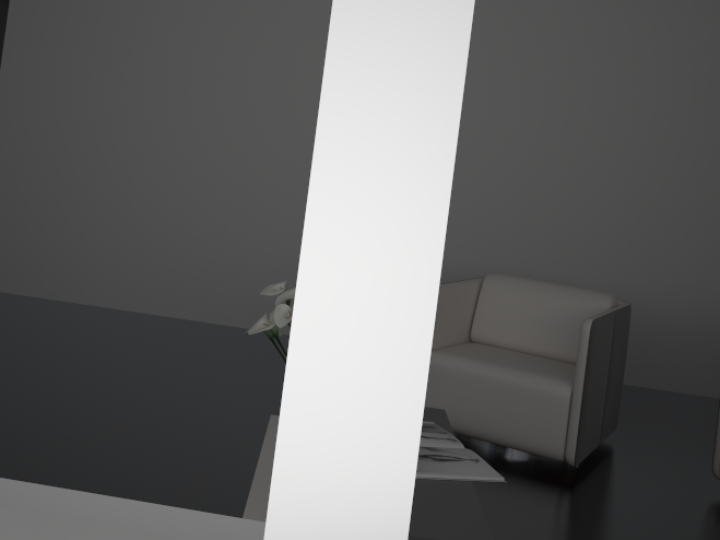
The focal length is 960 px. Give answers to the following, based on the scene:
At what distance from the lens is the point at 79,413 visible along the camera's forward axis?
404cm

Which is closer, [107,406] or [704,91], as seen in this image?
[107,406]

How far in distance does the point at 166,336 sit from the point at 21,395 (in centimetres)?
162

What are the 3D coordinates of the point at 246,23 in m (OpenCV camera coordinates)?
(-0.74, -1.60, 6.11)

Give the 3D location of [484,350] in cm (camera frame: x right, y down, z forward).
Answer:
(58, 37, 468)

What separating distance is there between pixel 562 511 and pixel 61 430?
1917 mm

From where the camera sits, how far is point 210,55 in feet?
20.1

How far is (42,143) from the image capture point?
6.23 metres

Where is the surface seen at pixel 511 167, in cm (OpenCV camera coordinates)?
(97, -65, 618)

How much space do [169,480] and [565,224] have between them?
353cm

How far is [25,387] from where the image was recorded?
169 inches

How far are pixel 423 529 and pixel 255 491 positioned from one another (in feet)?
1.43

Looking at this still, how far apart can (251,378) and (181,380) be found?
405mm

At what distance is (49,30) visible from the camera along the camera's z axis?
20.1 ft

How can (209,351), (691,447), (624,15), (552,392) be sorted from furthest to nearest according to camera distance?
(624,15)
(209,351)
(691,447)
(552,392)

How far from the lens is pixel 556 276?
6.25 m

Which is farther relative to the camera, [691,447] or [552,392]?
[691,447]

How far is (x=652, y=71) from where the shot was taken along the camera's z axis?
6089mm

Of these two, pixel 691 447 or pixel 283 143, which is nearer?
pixel 691 447

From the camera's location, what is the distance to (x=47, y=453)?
3.53m

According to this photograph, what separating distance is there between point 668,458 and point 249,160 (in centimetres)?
302

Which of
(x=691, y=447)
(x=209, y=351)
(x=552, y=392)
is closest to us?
(x=552, y=392)

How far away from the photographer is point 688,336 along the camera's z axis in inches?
247
